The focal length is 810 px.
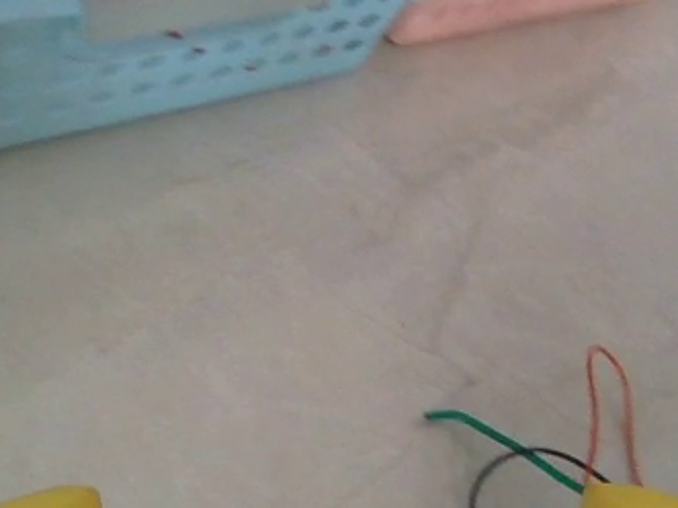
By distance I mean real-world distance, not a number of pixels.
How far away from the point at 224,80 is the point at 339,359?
0.11 meters

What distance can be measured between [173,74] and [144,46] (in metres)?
0.03

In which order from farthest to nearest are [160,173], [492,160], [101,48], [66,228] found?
[492,160] → [160,173] → [66,228] → [101,48]

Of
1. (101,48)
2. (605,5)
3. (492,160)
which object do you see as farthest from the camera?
(605,5)

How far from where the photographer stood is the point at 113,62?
240mm

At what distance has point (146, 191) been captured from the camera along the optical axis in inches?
10.89

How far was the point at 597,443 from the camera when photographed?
11.72 inches

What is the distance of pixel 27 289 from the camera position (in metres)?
0.25

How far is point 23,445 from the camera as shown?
0.746ft

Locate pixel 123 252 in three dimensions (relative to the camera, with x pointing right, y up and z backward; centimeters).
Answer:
(-7.1, 0.0, -26.4)

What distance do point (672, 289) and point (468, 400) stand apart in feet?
0.40

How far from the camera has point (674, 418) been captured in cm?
31.6

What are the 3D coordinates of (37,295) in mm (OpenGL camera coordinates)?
(-93, -13, -248)

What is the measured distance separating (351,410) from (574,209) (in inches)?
5.67

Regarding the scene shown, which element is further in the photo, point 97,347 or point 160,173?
point 160,173

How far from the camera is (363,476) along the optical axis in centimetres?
26.0

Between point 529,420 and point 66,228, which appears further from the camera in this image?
point 529,420

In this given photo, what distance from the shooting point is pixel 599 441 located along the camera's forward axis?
11.76 inches

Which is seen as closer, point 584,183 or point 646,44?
point 584,183

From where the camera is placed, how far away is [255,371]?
0.861ft

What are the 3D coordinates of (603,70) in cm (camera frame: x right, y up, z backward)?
(13.2, 9.2, -39.8)

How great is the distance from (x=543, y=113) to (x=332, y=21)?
0.427ft

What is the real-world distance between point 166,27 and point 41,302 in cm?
9.3
